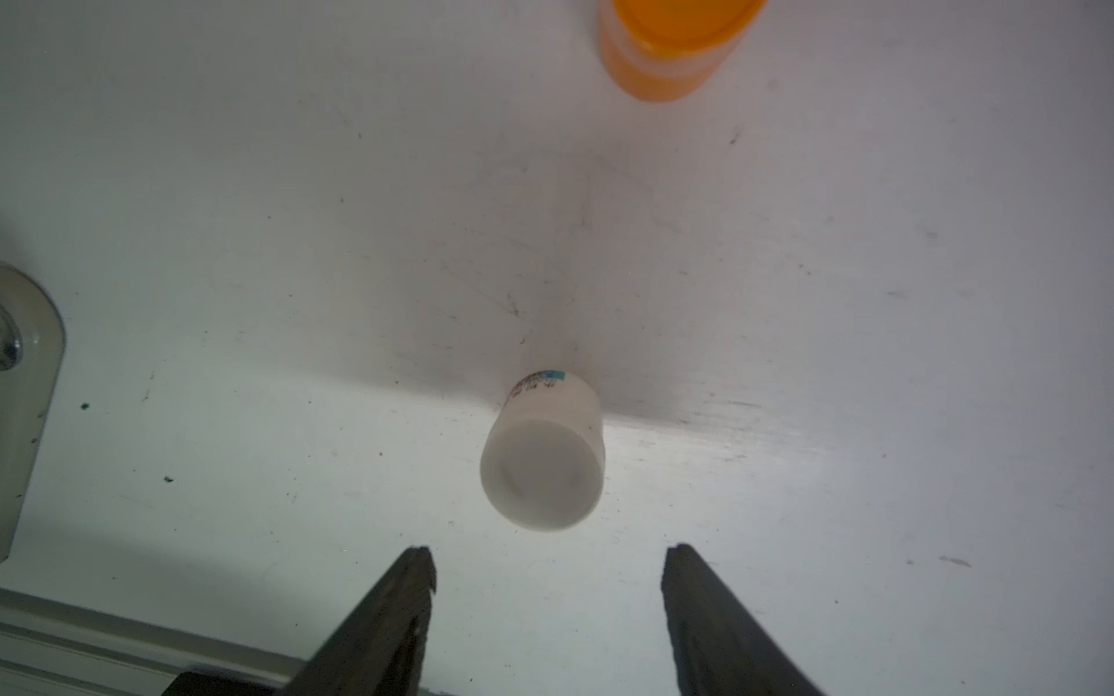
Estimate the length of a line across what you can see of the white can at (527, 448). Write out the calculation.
Physical span ≈ 3.2 cm
Opposite edges: (484, 444), (605, 456)
Span in pixels = √((605 − 484)² + (456 − 444)²) = 122 px
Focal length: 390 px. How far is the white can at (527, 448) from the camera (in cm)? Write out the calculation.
Depth = focal length × physical span ÷ span in pixels = 390 × 3.2 ÷ 122 = 10.2 cm
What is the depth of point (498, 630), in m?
0.169
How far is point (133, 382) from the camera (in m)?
0.155
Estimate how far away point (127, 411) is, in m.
0.160
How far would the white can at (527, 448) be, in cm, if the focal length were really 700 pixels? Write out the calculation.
Depth = focal length × physical span ÷ span in pixels = 700 × 3.2 ÷ 122 = 18.4 cm
